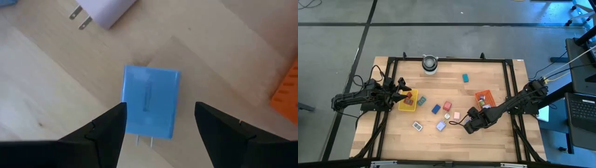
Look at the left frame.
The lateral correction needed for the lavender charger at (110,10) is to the left.
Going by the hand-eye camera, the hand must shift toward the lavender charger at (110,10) up.
